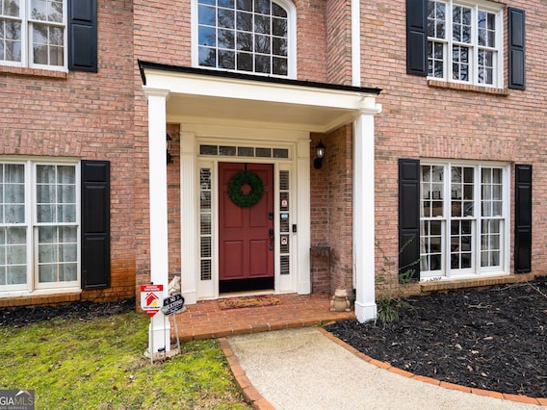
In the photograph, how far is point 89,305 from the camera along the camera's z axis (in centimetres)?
508

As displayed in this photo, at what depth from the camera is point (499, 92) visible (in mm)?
5685

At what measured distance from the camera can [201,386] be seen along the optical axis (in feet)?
9.77

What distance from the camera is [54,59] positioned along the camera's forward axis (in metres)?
5.08

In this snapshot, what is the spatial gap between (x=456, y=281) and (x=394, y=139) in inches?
101

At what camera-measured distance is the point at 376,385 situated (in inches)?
115

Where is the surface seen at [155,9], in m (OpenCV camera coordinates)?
(-1.62, -2.70, 4.70)

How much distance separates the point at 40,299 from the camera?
16.2 feet

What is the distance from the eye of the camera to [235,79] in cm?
379

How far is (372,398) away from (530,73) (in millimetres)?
6332

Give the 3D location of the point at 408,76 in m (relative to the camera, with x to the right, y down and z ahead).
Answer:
(2.11, -2.00, 5.21)

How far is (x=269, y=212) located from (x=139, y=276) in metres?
2.12

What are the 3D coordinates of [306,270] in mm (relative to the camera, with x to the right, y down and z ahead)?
(544, 1073, 5493)

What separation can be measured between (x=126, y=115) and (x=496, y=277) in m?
6.63

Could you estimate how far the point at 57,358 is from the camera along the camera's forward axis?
3553 mm

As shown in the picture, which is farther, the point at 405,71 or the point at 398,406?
the point at 405,71

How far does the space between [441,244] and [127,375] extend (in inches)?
192

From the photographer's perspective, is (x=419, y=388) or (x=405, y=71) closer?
(x=419, y=388)

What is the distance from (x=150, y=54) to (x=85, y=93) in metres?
1.25

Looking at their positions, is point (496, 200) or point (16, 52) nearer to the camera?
point (16, 52)

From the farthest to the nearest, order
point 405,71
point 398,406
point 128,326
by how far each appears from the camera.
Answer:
1. point 405,71
2. point 128,326
3. point 398,406

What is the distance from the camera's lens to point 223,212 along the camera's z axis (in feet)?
17.3

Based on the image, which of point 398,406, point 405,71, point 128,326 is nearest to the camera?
point 398,406
